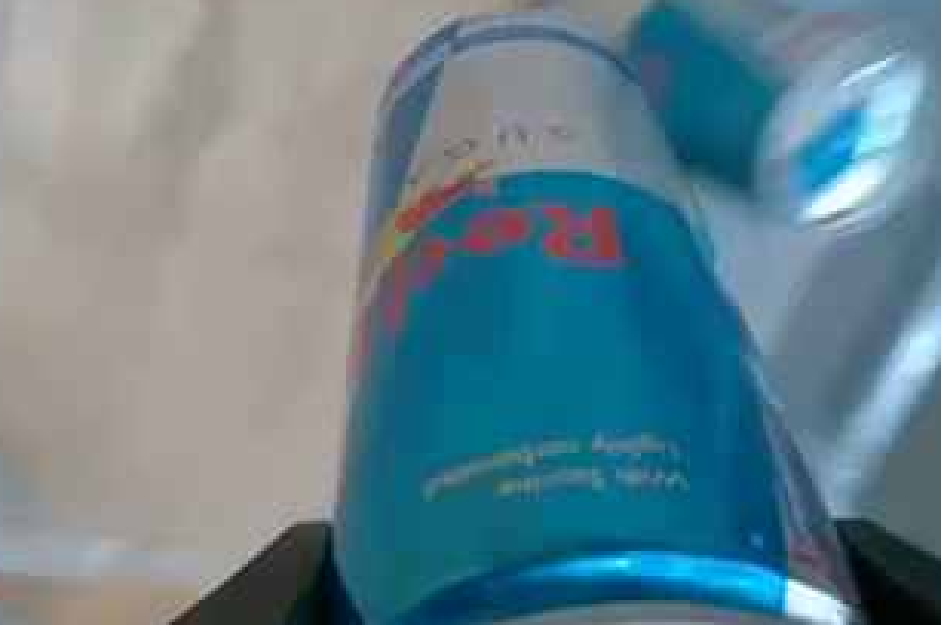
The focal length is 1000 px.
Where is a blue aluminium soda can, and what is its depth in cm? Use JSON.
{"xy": [571, 522], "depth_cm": 8.5}
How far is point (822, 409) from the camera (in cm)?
30.4
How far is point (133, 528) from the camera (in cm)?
38.2
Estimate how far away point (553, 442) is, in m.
0.092
